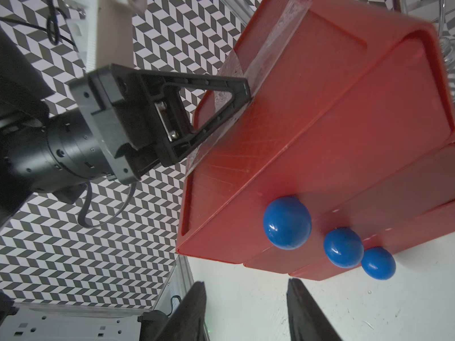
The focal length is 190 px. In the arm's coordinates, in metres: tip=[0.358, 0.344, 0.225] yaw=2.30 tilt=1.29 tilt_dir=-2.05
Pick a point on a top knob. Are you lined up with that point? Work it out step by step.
Top knob: at (286, 223)
Spot straight below the gripper: (389, 311)
Error right in the image ~ 0.020 m, ignoring height (the point only appears left of the landing spot because of the viewpoint)
Error up in the image ~ 0.030 m
Image right, in the arm's axes = (cos(yaw), sin(yaw)) = (cos(2.30), sin(2.30)) = (-0.666, 0.746)
Image up, in the arm's axes = (-sin(yaw), cos(yaw)) = (-0.746, -0.666)
Move = error right * image right + error up * image up = 0.020 * (-0.666, 0.746) + 0.030 * (-0.746, -0.666) = (-0.036, -0.005) m
Target = tip + move = (0.358, 0.344) + (-0.036, -0.005) = (0.322, 0.339) m
Length of the move = sqrt((-0.036)**2 + (-0.005)**2) = 0.036 m
Lined up (within 0.02 m)? 0.036 >= 0.02, so no
